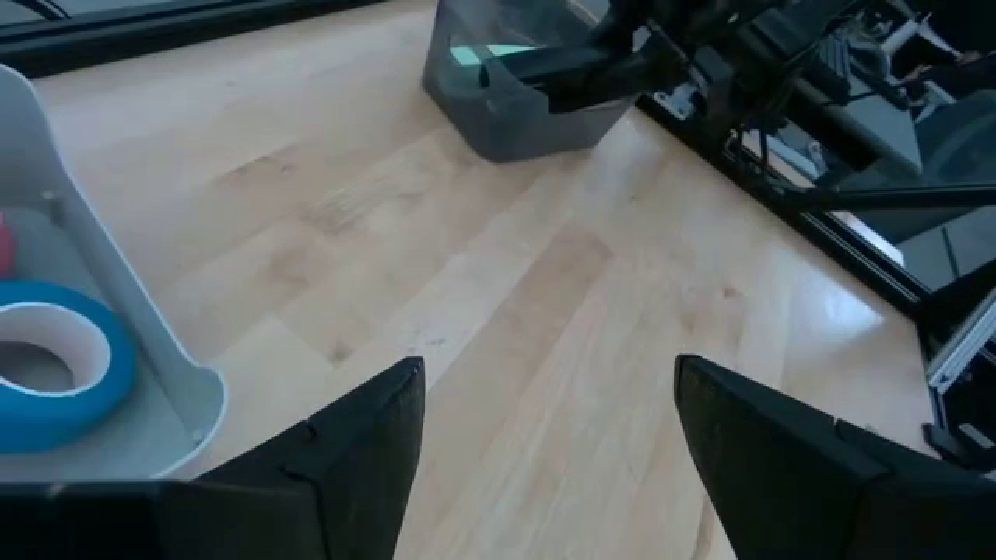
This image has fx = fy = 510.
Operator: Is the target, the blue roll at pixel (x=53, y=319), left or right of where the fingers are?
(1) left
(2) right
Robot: (1)
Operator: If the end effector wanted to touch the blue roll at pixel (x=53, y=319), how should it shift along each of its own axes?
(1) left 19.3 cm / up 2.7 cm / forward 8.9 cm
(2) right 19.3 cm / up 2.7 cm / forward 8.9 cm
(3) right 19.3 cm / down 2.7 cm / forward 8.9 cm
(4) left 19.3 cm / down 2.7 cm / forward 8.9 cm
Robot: (4)
